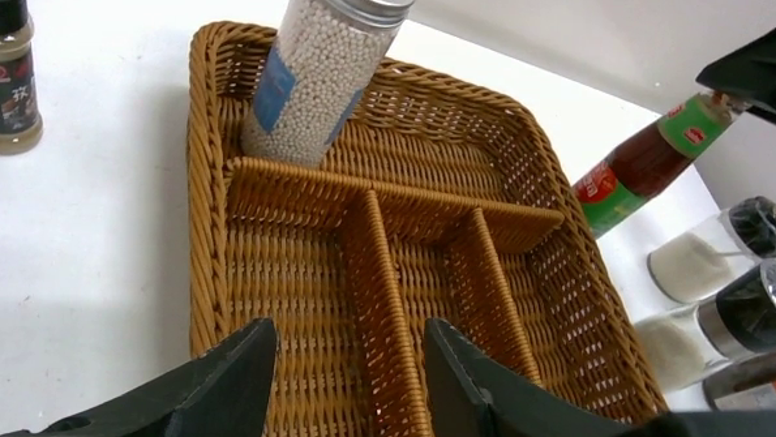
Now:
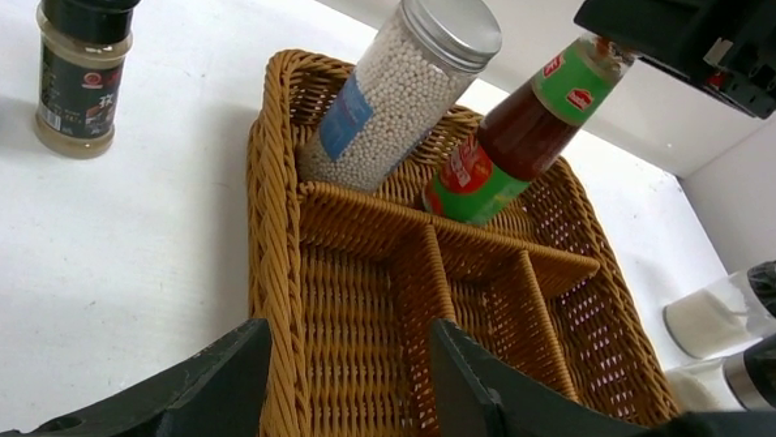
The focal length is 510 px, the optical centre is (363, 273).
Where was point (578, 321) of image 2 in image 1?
[547, 276]
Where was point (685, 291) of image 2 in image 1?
[669, 234]
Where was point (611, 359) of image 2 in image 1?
[579, 312]
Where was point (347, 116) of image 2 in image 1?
[273, 86]
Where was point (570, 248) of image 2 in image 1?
[537, 202]
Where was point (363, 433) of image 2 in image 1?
[313, 405]
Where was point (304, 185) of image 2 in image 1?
[231, 162]
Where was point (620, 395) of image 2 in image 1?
[589, 348]
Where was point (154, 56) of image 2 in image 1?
[85, 42]
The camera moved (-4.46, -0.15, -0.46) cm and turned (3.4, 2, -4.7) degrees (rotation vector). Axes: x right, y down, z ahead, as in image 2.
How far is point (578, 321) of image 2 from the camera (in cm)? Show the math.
Match in image 1: (547, 276)
Lens distortion: small
Without the rotation = (547, 276) rotated by (-3.4, -2, 4.7) degrees = (526, 320)
Shift in x = 526 − 578 = -52 px
Pixels from centre = 526 − 363 = 163 px
Depth = (focal length × move right − pixels from centre × move ahead) / shift = (510 × (-4.46) − 163 × (-0.46)) / (-52) = (-2274.6 − (-74.98)) / (-52) = -2199.62 / (-52) = 42.3 cm
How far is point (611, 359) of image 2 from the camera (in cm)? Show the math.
Match in image 1: (579, 312)
Lens distortion: small
Without the rotation = (579, 312) rotated by (-3.4, -2, 4.7) degrees = (555, 359)
Shift in x = 555 − 611 = -56 px
Pixels from centre = 555 − 363 = 192 px
Depth = (focal length × move right − pixels from centre × move ahead) / shift = (510 × (-4.46) − 192 × (-0.46)) / (-56) = (-2274.6 − (-88.32)) / (-56) = -2186.28 / (-56) = 39.0 cm
